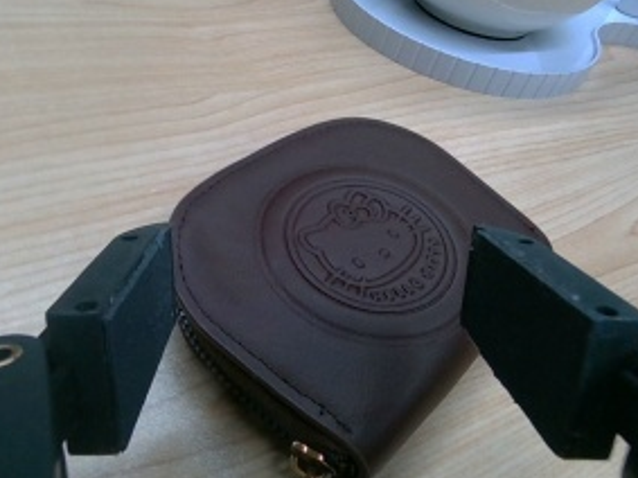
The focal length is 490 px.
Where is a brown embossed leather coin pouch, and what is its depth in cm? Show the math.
Pixel: (323, 228)
Edge pixels: (216, 174), (459, 376)
Size in pixels = sqrt((459 - 216)^2 + (376 - 174)^2) = 316 px
Real size ≈ 8.6 cm
Depth = focal length * real size / size in pixels = 490 * 8.6 / 316 = 13.3 cm
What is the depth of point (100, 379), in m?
0.070
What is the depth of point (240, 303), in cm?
12.1
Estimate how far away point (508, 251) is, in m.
0.086
